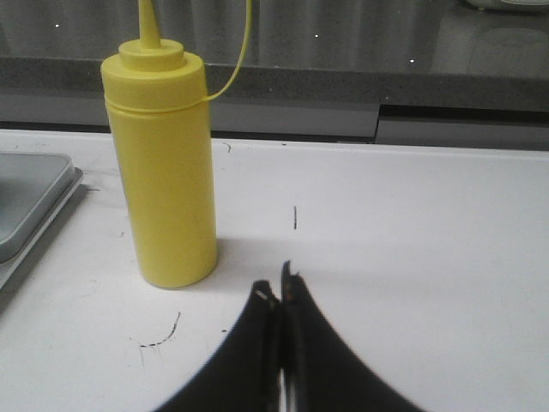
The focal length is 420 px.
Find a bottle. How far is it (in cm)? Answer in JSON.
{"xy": [153, 81], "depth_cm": 24.7}
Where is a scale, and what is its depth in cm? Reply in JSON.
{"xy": [39, 182], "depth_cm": 37.5}
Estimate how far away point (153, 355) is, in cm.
27.3
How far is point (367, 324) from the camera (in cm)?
30.0
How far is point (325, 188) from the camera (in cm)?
44.7
